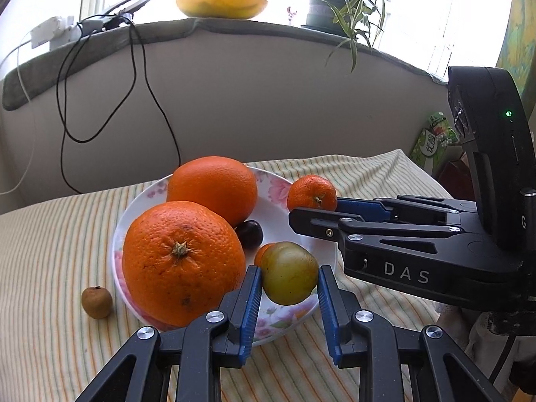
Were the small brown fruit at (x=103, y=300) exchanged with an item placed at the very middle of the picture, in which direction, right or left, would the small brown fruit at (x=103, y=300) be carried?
right

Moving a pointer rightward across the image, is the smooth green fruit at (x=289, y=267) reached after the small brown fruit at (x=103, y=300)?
yes

